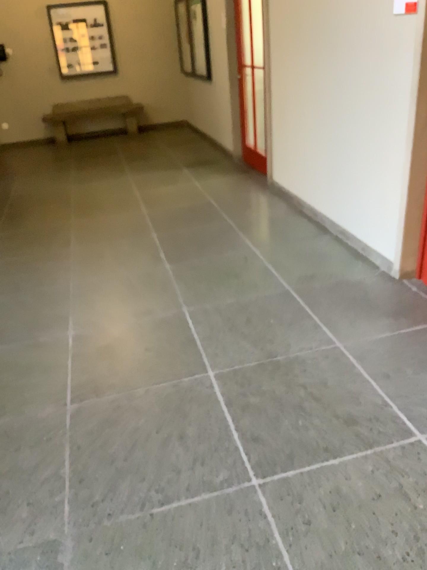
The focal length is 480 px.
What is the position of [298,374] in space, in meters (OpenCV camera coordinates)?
(0.42, 0.46, 2.33)

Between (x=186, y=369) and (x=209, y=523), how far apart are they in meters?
0.88

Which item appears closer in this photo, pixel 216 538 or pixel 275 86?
pixel 216 538

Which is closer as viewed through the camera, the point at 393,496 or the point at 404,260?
the point at 393,496

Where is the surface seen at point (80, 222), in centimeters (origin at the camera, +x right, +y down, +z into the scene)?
(-128, -54, 462)

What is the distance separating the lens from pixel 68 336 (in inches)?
111

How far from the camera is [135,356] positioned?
8.44 ft

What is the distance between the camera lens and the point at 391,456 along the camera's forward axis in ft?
6.02

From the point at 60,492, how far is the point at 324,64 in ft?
10.7

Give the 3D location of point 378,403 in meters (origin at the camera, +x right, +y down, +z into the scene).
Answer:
(0.73, 0.54, 2.10)

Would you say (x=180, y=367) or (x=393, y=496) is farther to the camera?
(x=180, y=367)

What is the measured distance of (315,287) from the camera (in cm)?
308

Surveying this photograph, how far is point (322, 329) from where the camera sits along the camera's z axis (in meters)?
2.65

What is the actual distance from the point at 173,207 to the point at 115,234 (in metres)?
0.76

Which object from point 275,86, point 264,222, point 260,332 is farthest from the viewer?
point 275,86

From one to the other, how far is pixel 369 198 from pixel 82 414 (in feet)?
7.47

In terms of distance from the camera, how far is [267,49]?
15.3 ft

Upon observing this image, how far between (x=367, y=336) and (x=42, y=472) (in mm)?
1701

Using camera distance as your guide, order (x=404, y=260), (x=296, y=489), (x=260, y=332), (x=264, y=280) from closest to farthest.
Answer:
(x=296, y=489), (x=260, y=332), (x=404, y=260), (x=264, y=280)

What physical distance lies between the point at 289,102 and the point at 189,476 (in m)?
3.52

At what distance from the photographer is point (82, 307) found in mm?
3109

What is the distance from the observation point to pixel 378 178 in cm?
308

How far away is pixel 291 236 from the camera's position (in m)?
3.88
